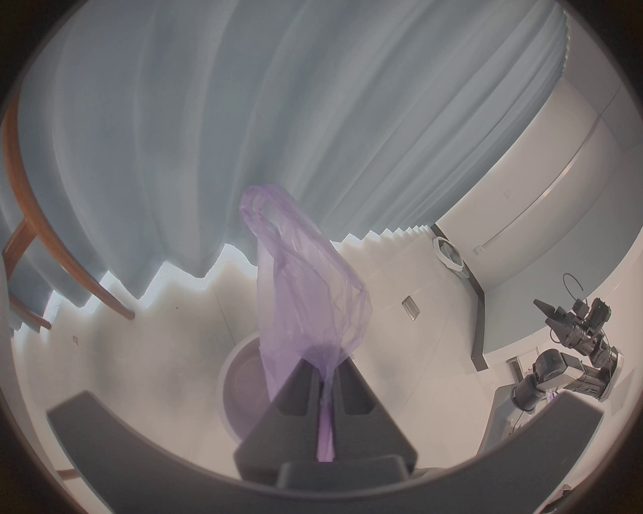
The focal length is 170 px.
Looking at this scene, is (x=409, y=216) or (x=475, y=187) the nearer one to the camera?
(x=409, y=216)

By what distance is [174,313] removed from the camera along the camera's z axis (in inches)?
15.08

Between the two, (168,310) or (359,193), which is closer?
(168,310)

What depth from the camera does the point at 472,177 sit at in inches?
43.41

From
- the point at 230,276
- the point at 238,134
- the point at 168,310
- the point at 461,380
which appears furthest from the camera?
the point at 461,380

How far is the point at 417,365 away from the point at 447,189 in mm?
1081

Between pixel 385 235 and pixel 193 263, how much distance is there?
113.3cm

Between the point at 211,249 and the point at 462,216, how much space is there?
220.1cm

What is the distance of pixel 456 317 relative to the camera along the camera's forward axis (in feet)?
3.429

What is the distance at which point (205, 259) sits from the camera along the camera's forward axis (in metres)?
0.411

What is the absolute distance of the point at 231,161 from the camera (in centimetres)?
29.0

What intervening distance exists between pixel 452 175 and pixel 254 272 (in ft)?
3.855

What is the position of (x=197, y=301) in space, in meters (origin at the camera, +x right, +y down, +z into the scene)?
(-0.363, 0.130, 0.436)

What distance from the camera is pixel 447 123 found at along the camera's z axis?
0.444m

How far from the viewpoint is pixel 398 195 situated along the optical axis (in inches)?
29.05

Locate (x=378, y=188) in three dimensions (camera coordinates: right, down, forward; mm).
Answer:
(221, -268, 629)

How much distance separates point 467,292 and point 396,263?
110.5 cm

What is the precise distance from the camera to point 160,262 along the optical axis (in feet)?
1.221

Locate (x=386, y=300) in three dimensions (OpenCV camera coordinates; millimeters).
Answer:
(322, 215, 818)

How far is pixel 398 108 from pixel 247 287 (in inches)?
27.04

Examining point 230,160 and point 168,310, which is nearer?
point 230,160

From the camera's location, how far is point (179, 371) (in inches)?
12.24

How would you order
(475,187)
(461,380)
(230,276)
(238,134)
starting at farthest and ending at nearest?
(475,187) → (461,380) → (230,276) → (238,134)
